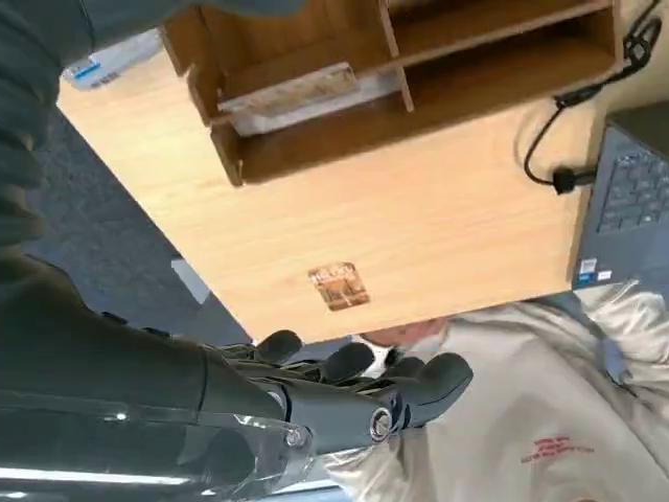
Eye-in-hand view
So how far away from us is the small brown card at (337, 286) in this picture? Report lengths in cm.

approximately 54.6 cm

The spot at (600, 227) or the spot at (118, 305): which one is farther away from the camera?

the spot at (118, 305)

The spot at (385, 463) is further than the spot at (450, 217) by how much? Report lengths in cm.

approximately 20.4 cm

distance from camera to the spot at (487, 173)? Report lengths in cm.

approximately 41.5 cm

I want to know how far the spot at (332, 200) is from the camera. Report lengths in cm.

approximately 43.8 cm

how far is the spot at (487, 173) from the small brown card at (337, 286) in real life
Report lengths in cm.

approximately 22.3 cm

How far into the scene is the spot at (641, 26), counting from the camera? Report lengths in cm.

approximately 30.5 cm

